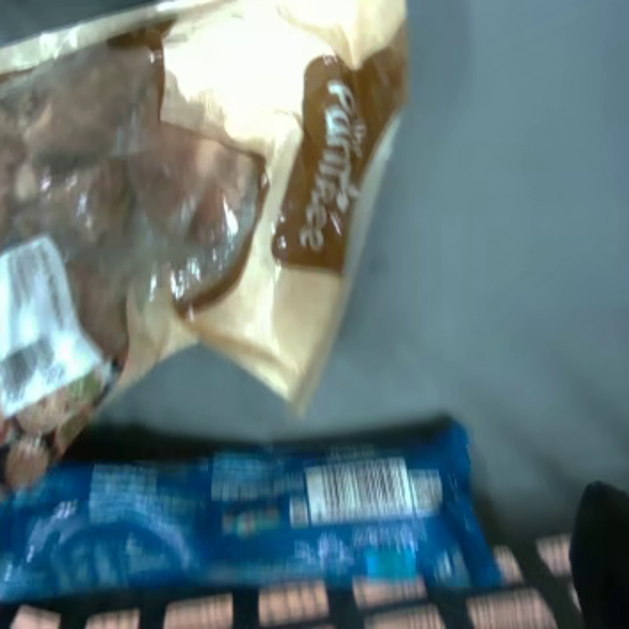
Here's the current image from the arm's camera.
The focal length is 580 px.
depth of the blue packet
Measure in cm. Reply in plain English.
The camera is separated from the blue packet by 20.6 centimetres.
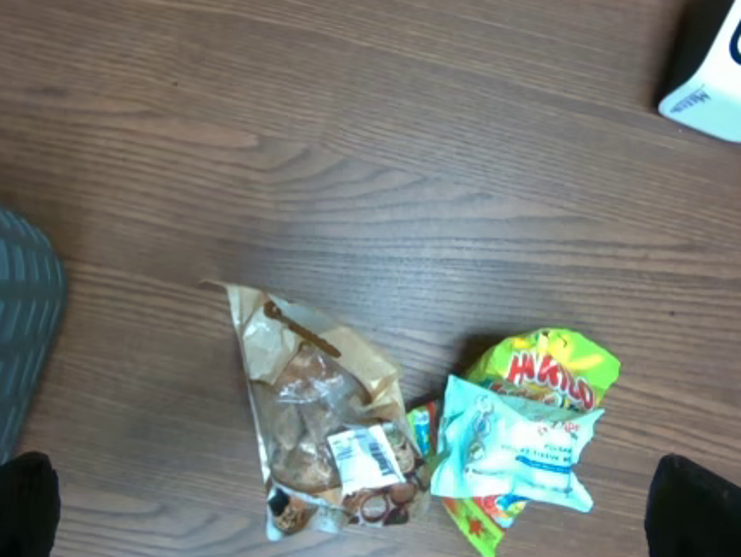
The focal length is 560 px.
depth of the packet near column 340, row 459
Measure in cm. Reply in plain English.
The camera is separated from the packet near column 340, row 459 by 39.1 centimetres.
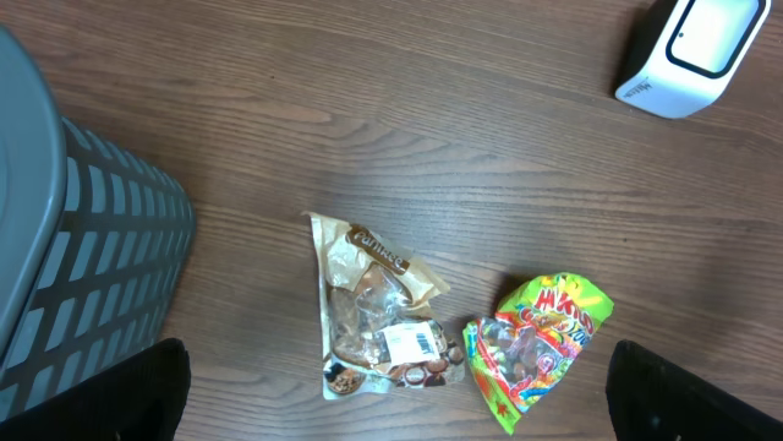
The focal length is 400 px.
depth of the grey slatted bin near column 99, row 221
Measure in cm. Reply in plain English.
The camera is separated from the grey slatted bin by 21.5 centimetres.
